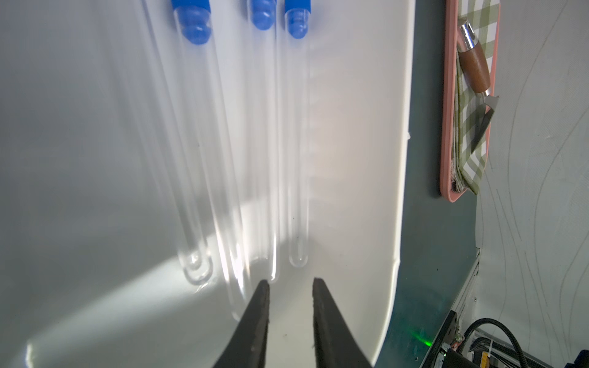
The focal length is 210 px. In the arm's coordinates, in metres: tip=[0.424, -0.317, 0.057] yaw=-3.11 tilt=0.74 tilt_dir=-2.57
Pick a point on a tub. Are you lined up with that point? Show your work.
Tub: at (359, 160)
Spot straight below the gripper: (249, 257)
Error right in the picture ≈ 0.046 m
Error up in the picture ≈ 0.057 m
Picture right, in the arm's axes = (cos(yaw), sin(yaw)) = (cos(-3.11), sin(-3.11)) = (-1.000, -0.032)
Picture up, in the arm's axes = (-sin(yaw), cos(yaw)) = (0.032, -1.000)
Move = error right · picture right + error up · picture up = 0.046 · (-1.000, -0.032) + 0.057 · (0.032, -1.000) = (-0.044, -0.058) m
Target = tip + move = (0.424, -0.317) + (-0.044, -0.058) = (0.380, -0.375) m
Length of the move = √((-0.044)² + (-0.058)²) = 0.073 m
Lined up (within 0.02 m)? 0.073 ≥ 0.02, so no
